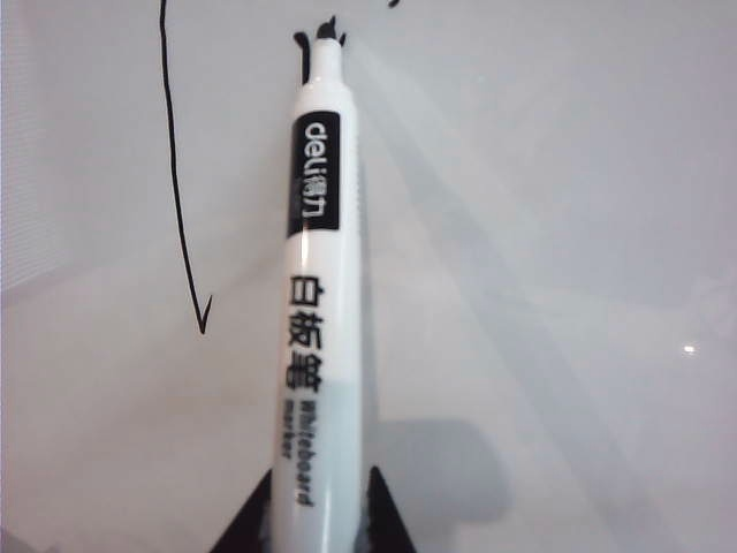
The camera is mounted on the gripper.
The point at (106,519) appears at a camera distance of 31.5 cm.
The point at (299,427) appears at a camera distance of 8.4 cm.
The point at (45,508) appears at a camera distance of 35.5 cm.
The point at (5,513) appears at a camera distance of 39.8 cm.
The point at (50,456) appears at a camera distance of 32.0 cm.
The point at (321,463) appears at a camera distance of 8.2 cm.
